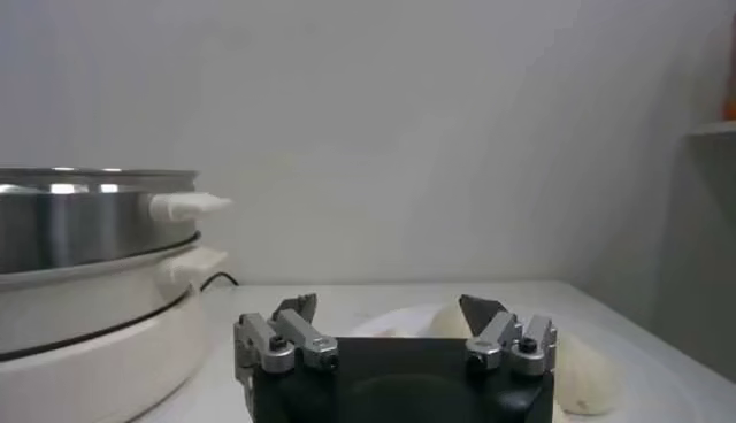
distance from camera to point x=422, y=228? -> Approx. 691 millimetres.
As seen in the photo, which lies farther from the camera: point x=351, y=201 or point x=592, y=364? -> Point x=351, y=201.
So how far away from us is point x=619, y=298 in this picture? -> Approx. 711 millimetres.
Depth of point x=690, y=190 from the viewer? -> Approx. 678 millimetres.
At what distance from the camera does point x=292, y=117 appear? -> Approx. 667 millimetres.
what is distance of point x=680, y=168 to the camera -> Approx. 673 millimetres.
